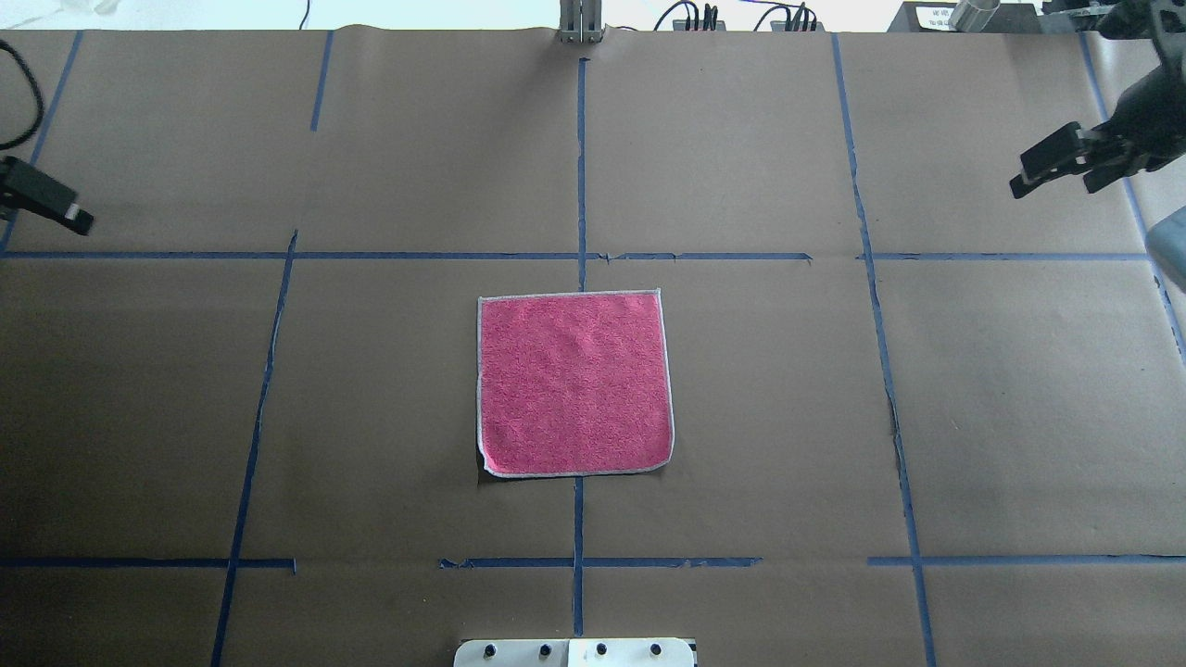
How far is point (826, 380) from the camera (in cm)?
83.7
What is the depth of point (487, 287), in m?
0.88
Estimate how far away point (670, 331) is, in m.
0.86
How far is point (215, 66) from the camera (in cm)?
101.1
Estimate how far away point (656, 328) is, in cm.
85.6
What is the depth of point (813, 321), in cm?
86.3
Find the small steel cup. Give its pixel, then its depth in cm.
(967, 16), 107.7 cm
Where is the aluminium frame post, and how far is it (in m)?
(580, 21), 0.992 m
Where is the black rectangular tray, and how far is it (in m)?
(912, 17), 1.101 m
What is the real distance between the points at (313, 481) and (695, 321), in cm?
51.9
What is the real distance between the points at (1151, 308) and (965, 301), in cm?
25.2
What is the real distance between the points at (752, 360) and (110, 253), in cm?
88.7
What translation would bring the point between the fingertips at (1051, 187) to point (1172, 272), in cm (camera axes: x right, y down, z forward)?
-2.6, 10.6, -17.3
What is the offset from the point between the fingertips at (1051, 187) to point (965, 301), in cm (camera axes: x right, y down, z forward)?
2.1, 11.1, 19.4
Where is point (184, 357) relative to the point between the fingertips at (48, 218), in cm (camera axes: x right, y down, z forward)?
1.1, 14.5, 19.5
